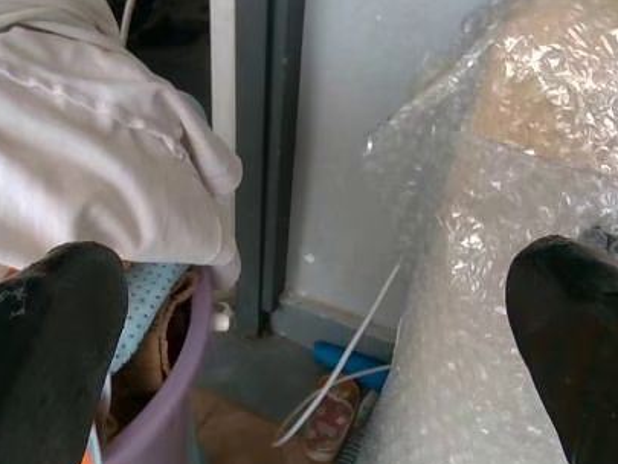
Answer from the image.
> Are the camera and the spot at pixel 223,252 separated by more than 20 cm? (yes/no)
Yes
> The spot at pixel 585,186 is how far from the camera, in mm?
229 mm
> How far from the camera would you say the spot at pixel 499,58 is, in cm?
23.9 cm
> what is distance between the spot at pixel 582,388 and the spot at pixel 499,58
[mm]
182 mm
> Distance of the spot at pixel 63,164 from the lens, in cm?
27.5 cm
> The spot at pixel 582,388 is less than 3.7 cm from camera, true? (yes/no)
No
